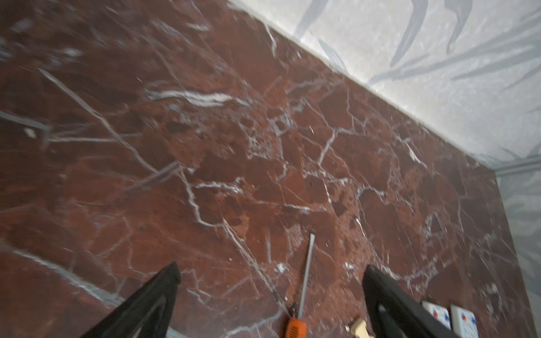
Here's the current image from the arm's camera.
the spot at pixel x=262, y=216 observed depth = 24.4 centimeters
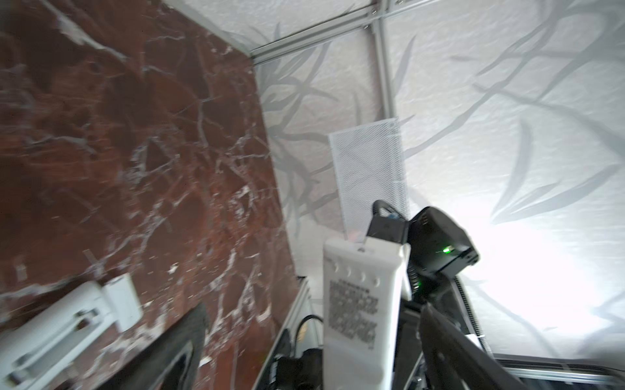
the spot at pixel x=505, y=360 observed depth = 68.8 centimeters
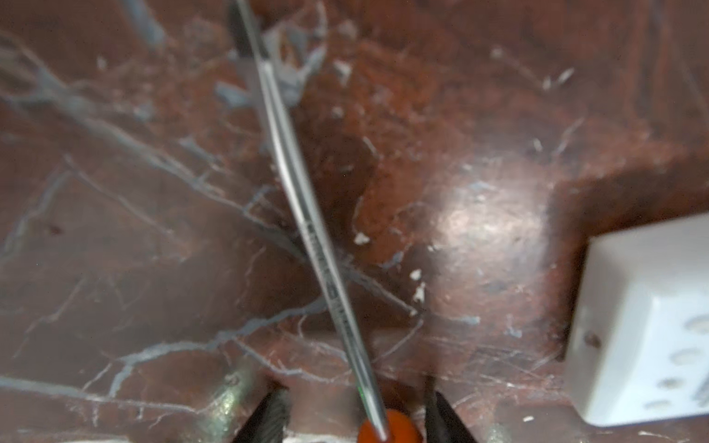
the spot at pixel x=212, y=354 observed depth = 8.2 centimeters
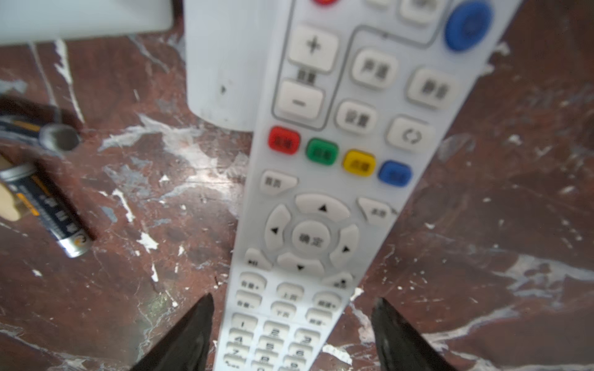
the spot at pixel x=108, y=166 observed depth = 8.5 centimeters
